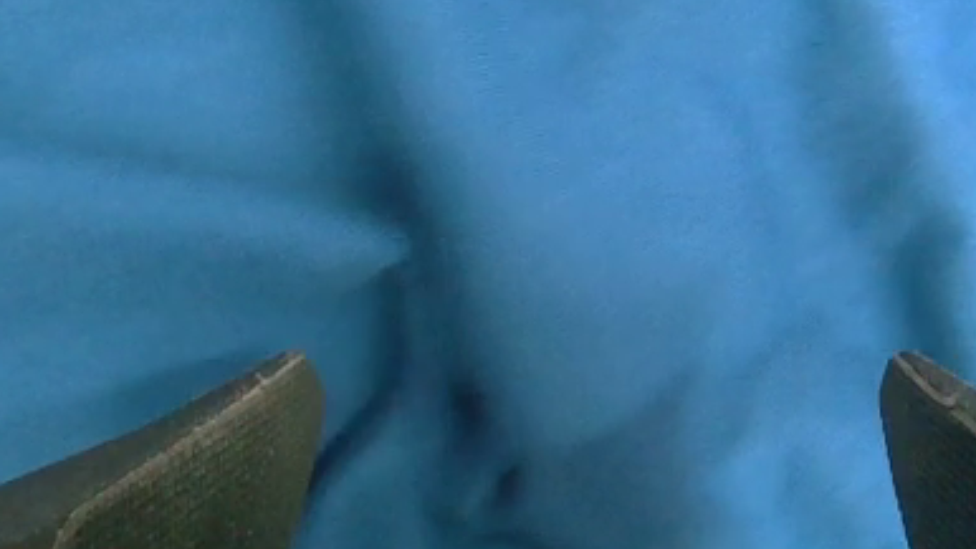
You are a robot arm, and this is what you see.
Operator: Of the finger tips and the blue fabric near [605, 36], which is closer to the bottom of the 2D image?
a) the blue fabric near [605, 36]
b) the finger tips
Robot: b
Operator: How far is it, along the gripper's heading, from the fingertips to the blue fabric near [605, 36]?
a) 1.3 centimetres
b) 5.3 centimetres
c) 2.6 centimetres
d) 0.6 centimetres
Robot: b
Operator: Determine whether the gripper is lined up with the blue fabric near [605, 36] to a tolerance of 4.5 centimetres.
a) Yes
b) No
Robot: a
